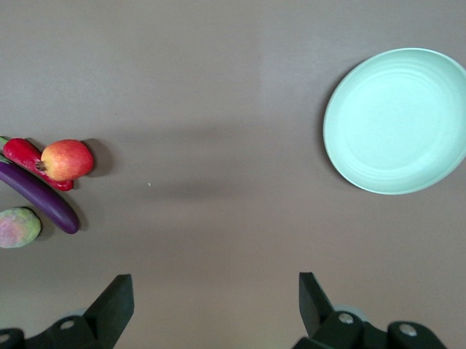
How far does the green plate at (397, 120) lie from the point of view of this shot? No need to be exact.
~18 in
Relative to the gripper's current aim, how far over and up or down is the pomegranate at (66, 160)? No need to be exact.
10 in to the left, 2 in up
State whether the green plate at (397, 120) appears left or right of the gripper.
Right
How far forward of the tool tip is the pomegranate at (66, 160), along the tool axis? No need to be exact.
~12 in
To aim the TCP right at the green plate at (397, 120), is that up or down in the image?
Up
